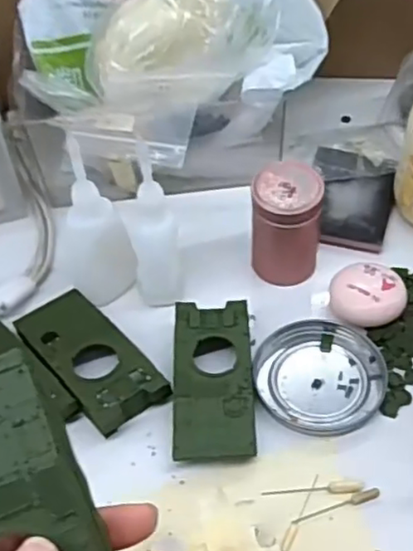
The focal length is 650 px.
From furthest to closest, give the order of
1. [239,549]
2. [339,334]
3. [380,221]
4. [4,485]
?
[380,221] → [339,334] → [239,549] → [4,485]

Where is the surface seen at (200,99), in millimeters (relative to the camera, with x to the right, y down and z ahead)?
(-2, -114, 454)

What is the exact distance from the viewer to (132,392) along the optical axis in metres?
0.366

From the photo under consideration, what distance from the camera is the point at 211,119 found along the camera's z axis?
472 mm

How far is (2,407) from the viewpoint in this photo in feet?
0.678

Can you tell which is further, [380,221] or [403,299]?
[380,221]

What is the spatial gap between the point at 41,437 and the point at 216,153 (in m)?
0.332

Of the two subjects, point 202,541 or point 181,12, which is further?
point 181,12

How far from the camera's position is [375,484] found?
1.100 feet

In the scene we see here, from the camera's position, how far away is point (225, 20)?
0.459 m

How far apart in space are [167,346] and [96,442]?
0.225 feet

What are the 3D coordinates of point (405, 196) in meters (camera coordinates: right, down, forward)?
(0.141, -0.055, 0.457)

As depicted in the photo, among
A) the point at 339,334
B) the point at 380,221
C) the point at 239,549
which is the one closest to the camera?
the point at 239,549

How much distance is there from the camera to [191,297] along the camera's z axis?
43.3 centimetres

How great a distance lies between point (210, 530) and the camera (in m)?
0.291

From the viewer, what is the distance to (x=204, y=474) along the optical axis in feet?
1.134

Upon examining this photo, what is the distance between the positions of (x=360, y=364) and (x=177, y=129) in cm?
19.9

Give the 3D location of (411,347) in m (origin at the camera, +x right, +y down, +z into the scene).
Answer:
(0.130, 0.045, 0.396)

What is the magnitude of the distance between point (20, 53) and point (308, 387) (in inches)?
12.46

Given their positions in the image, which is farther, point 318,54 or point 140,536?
point 318,54

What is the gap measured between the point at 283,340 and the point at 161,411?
0.089m

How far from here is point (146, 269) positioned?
0.417 meters

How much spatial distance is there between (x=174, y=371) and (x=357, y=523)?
0.440 ft
